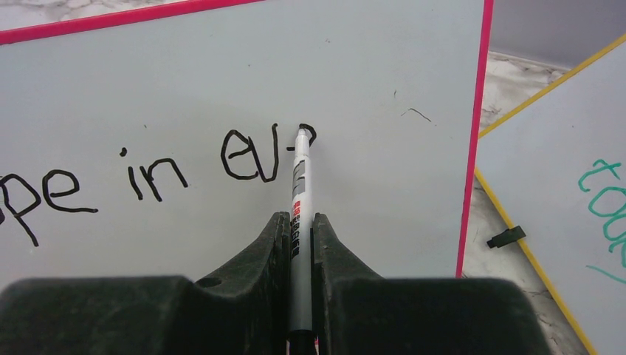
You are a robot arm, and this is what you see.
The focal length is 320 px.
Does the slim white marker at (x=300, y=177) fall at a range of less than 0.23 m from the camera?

yes

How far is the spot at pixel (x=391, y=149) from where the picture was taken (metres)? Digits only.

0.218

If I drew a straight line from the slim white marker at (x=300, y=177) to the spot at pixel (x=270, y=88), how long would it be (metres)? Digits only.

0.060

